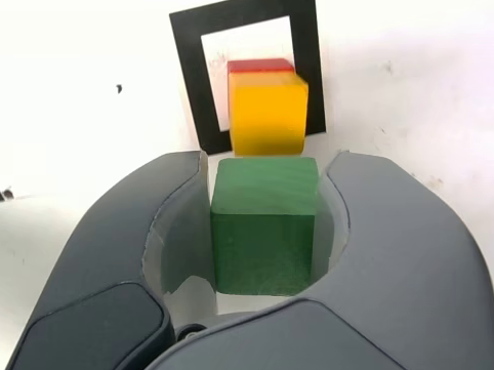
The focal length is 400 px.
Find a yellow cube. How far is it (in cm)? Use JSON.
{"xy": [268, 101], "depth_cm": 20.6}
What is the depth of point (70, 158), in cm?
31.4
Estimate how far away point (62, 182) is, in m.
0.324
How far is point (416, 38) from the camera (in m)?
0.277
